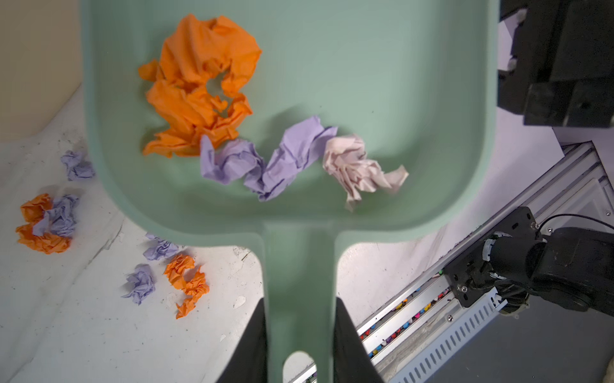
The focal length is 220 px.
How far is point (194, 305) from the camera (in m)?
0.270
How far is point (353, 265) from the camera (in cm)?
32.0
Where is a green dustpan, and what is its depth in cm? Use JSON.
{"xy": [389, 67], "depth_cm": 9.8}
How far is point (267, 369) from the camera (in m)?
0.074
